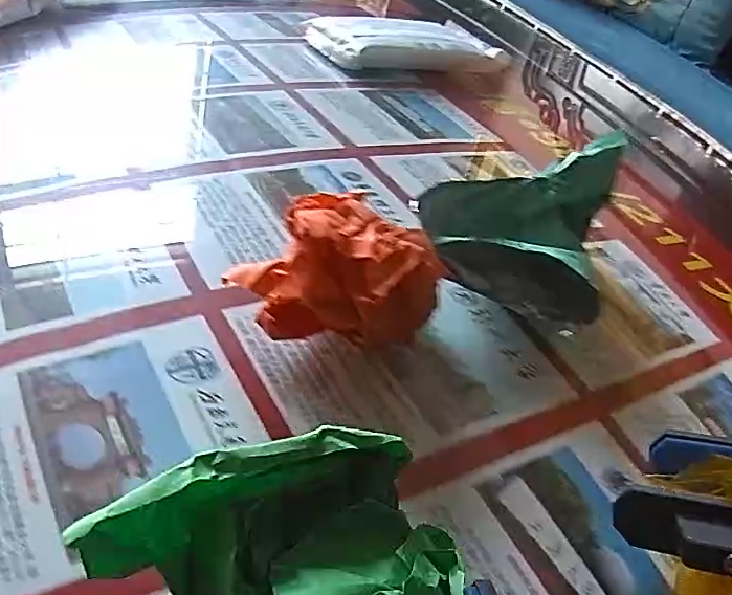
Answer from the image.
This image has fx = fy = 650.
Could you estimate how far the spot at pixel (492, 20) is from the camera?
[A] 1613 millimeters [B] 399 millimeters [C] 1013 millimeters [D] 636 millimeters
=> [D] 636 millimeters
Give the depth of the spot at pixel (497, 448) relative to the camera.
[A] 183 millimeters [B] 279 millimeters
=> [A] 183 millimeters
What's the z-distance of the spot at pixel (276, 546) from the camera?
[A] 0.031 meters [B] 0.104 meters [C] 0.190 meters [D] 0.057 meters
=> [B] 0.104 meters
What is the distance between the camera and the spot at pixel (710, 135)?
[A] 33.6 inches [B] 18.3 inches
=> [A] 33.6 inches
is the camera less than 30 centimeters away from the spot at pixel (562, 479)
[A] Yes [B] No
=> [A] Yes
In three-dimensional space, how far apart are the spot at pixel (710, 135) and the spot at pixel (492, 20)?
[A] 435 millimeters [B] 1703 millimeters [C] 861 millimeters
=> [A] 435 millimeters
